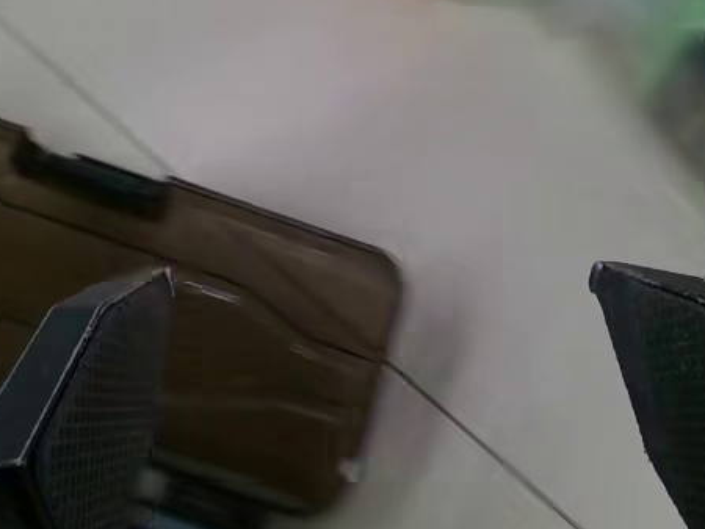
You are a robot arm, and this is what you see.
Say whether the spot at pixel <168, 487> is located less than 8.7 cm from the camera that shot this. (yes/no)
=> No
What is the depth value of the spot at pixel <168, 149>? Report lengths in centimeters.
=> About 23.3 cm from the camera.
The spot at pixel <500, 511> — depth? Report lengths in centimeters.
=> Estimated at 19.1 cm.
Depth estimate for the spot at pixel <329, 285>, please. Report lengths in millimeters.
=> 195 mm from the camera.
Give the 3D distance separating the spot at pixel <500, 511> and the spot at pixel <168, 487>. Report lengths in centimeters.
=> Close to 9.8 cm.
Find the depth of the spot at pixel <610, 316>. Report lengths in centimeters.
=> The spot at pixel <610, 316> sits about 10.2 cm away.
